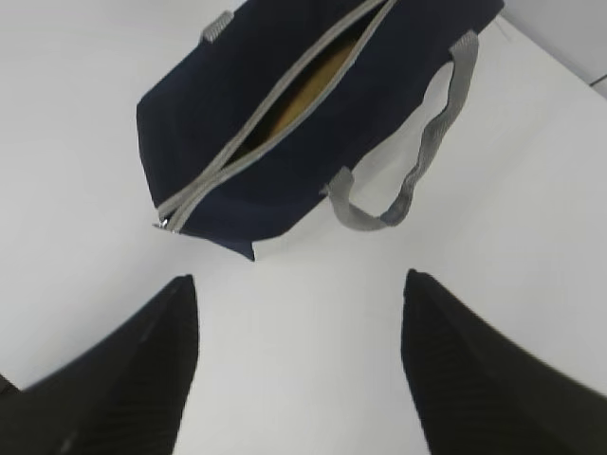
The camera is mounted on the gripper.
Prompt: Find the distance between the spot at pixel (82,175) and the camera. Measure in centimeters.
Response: I'd say 43.3 cm.

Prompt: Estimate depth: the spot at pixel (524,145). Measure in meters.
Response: I'd estimate 0.478 m.

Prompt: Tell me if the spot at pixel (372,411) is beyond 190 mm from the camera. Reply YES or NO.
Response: YES

